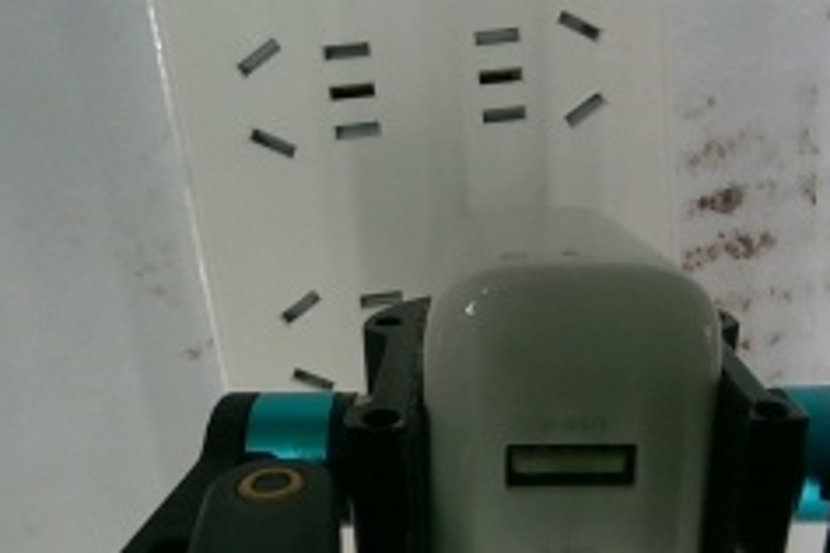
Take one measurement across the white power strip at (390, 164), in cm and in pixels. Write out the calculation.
Real size ≈ 8.3 cm
Endpoints: (190, 168), (670, 160)
Size in pixels = √((670 − 190)² + (168 − 160)²) = 480 px
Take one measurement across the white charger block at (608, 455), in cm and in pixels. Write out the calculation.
Real size ≈ 3.1 cm
Endpoints: (432, 455), (705, 455)
Size in pixels = 705 − 432 = 273 px
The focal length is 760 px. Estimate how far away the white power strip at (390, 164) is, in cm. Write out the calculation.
Distance from the camera = focal length × real size ÷ size in pixels = 760 × 8.3 ÷ 480 = 13.1 cm
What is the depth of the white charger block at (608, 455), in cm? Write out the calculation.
Distance from the camera = focal length × real size ÷ size in pixels = 760 × 3.1 ÷ 273 = 8.6 cm
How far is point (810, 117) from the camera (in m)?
0.166
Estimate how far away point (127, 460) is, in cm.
16.7
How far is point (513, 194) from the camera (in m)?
0.134
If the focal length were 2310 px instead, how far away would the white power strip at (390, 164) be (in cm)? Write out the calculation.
Distance from the camera = focal length × real size ÷ size in pixels = 2310 × 8.3 ÷ 480 = 39.9 cm
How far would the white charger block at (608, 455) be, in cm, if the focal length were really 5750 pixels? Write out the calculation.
Distance from the camera = focal length × real size ÷ size in pixels = 5750 × 3.1 ÷ 273 = 65.3 cm
